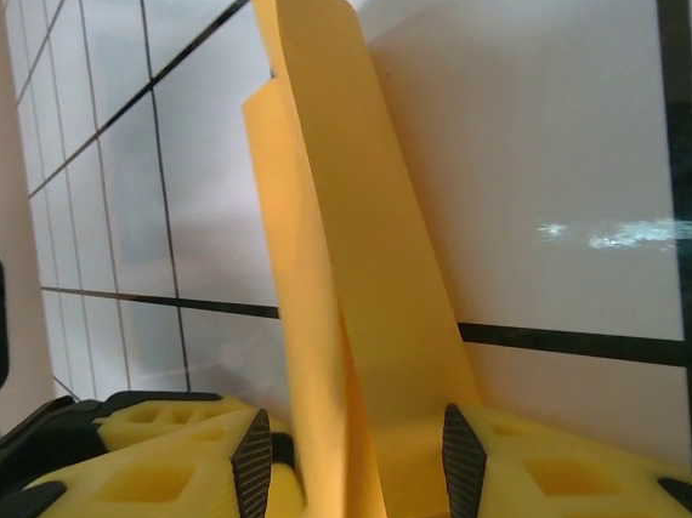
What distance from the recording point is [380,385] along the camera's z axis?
0.089 metres

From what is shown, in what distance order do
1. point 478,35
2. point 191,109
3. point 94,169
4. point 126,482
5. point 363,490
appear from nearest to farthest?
point 126,482 < point 478,35 < point 363,490 < point 191,109 < point 94,169

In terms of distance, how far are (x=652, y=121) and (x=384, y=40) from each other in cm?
6.0

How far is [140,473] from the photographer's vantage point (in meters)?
0.070

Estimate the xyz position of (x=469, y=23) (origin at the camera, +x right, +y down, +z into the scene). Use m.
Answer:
(0.024, -0.045, 0.091)

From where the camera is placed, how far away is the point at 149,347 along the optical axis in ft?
0.858

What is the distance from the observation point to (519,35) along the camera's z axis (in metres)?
0.083

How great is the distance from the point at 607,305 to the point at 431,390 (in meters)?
0.034

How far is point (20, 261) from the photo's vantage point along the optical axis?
54.5cm

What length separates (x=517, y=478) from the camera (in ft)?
0.208

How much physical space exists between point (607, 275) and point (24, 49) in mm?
548

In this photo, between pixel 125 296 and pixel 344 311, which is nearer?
pixel 344 311

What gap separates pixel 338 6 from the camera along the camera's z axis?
99mm

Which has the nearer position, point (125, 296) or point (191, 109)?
point (191, 109)

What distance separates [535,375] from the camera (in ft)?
0.291

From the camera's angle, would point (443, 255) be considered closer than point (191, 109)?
Yes

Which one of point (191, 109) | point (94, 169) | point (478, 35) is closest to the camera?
point (478, 35)

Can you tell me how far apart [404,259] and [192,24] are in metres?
0.139

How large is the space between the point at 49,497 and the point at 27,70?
1.697 feet

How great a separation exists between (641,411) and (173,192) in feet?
0.626

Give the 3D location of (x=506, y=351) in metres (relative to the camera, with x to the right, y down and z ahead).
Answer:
(0.031, 0.018, 0.093)

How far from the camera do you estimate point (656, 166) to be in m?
0.070

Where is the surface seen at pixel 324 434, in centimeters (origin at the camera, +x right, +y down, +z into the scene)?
(-0.5, 4.3, 11.8)
